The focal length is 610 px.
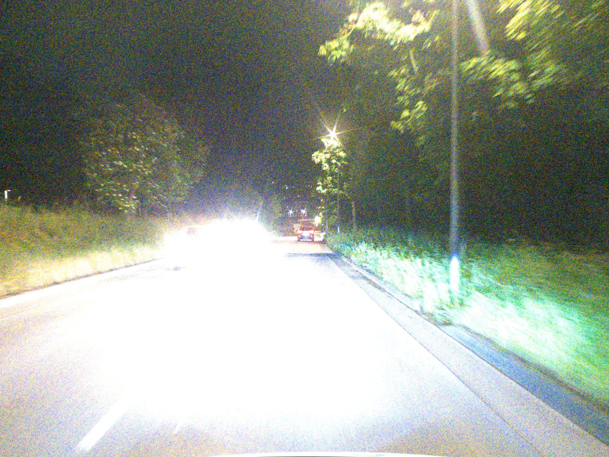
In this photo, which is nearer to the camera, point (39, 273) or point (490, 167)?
point (39, 273)

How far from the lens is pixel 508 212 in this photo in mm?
29893

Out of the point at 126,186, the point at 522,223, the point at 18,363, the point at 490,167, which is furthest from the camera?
the point at 490,167

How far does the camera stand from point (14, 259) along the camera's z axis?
13.1 metres

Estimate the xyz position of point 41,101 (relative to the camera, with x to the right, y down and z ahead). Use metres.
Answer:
(-20.89, -9.58, 48.79)

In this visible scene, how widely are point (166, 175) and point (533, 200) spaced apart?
1703 centimetres

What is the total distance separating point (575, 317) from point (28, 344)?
657 cm

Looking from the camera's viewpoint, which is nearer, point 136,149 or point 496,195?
point 136,149

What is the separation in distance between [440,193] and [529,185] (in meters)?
17.1

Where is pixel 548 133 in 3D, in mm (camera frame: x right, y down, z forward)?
(8296, -3093, 20878)

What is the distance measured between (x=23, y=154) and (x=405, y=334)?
4830 cm

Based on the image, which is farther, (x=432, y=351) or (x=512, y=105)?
(x=512, y=105)

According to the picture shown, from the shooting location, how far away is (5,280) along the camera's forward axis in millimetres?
11890

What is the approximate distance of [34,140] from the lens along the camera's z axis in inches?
2078

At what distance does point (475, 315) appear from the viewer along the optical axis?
8.56 meters

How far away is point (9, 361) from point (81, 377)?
51.4 inches

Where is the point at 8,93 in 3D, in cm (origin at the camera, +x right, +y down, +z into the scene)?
(-2004, -869, 4155)

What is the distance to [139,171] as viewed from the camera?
27.2 metres

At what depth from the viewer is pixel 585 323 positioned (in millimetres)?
5761

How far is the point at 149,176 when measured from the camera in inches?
1145

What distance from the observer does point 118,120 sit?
1038 inches

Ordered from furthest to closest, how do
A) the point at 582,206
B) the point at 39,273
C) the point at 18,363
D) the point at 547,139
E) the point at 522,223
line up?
the point at 522,223 → the point at 582,206 → the point at 547,139 → the point at 39,273 → the point at 18,363

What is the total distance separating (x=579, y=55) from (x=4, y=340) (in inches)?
345
